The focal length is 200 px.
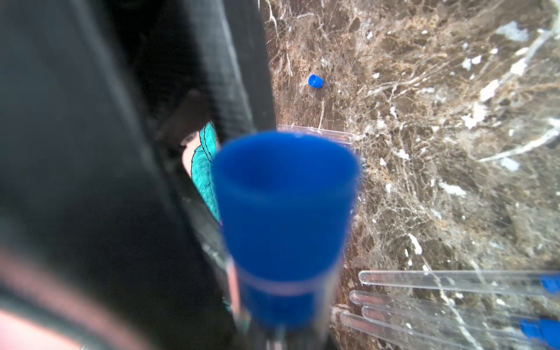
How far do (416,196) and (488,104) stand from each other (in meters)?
0.092

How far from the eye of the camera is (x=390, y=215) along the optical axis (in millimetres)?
220

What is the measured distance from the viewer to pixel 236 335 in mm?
50

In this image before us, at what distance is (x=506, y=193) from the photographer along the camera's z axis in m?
0.155

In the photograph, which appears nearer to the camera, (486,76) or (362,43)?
(486,76)

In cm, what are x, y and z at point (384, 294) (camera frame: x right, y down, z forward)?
(12.3, 13.2, 22.0)

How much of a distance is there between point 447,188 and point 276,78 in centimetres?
32.1

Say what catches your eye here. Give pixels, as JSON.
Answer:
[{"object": "held test tube", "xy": [282, 291]}]

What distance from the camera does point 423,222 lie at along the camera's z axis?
7.73 inches

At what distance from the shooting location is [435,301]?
186mm

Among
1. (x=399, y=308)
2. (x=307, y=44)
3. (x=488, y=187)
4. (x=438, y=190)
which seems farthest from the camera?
(x=307, y=44)

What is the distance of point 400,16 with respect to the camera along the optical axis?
8.63 inches

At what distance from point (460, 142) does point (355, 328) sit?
19.7cm

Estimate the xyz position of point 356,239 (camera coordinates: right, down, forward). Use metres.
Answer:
(0.104, 0.083, 0.249)

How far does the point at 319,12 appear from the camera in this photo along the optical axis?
0.310 m

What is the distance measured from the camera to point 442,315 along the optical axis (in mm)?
182

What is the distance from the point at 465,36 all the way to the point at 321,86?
16.0 centimetres

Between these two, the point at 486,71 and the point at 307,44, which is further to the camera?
the point at 307,44
